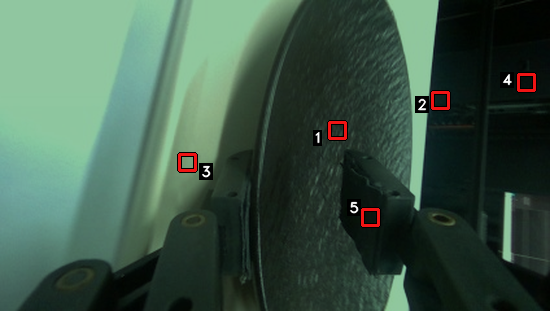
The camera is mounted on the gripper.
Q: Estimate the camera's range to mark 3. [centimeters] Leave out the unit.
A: 9.0
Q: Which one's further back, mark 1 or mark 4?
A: mark 4
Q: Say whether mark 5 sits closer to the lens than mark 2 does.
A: yes
